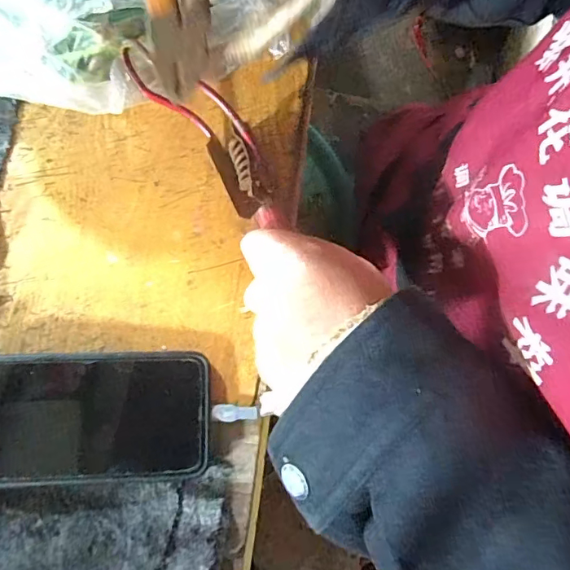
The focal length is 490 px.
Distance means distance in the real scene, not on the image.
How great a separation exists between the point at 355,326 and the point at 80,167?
0.783 feet

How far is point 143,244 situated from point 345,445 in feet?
0.64

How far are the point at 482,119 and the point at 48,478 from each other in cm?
34.4

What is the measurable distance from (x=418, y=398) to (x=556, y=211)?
0.343ft

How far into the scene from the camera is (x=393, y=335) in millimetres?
238

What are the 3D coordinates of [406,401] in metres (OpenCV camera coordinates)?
(0.055, 0.052, 0.230)

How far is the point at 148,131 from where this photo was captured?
356 millimetres

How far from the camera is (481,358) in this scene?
0.24 metres

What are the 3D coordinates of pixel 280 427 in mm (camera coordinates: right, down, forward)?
(-3, 76, 268)

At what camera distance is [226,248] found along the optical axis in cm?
34.2

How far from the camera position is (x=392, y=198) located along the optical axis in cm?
41.3

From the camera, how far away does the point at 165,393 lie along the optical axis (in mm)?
312

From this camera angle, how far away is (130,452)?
0.30 m

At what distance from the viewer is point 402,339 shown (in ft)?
0.78

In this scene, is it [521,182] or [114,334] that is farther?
[114,334]

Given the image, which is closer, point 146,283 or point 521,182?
point 521,182

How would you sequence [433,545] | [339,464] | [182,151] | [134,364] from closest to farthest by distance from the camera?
[433,545] < [339,464] < [134,364] < [182,151]

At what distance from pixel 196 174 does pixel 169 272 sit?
0.07 m

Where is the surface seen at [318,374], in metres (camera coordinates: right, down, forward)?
(0.016, 0.044, 0.247)

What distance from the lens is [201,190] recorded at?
0.35 metres

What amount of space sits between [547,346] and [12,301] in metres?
0.32

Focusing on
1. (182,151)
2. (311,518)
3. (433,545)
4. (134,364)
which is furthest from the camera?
(182,151)
